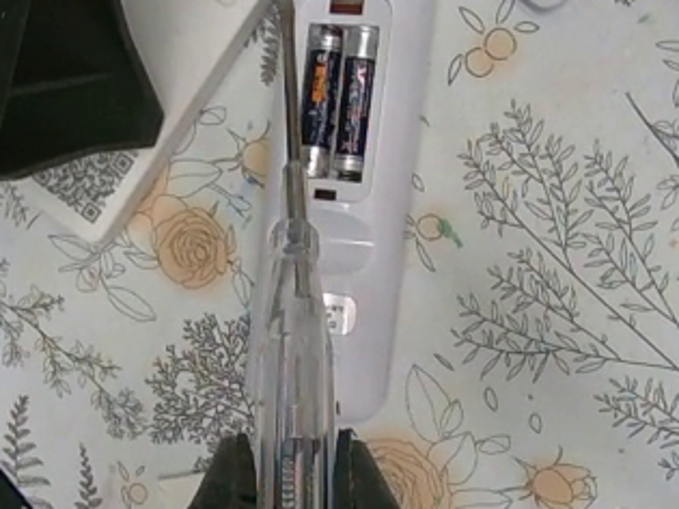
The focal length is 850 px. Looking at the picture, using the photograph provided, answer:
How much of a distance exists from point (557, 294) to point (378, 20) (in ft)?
0.320

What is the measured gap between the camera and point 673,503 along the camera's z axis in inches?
9.91

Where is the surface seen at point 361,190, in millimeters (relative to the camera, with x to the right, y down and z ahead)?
(6, -18, 256)

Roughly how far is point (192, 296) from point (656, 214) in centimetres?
15.0

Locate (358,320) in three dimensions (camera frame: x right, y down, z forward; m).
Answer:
(0.006, 0.020, 0.254)

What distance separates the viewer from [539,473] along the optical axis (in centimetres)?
26.1

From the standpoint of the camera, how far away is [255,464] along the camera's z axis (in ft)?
0.411

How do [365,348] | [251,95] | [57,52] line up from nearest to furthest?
[57,52] < [365,348] < [251,95]

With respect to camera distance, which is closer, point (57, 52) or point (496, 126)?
point (57, 52)

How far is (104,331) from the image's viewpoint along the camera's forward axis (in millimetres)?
298

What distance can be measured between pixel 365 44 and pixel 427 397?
0.361 feet

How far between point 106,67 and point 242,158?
0.063 m

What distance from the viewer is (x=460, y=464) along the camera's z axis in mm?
267

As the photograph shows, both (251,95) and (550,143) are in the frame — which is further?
(251,95)

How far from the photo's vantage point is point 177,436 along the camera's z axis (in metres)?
0.291

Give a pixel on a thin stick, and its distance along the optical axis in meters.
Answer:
(287, 352), 0.139 meters

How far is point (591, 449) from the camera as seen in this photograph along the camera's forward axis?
258 millimetres

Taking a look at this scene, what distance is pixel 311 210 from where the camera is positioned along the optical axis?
0.844 ft
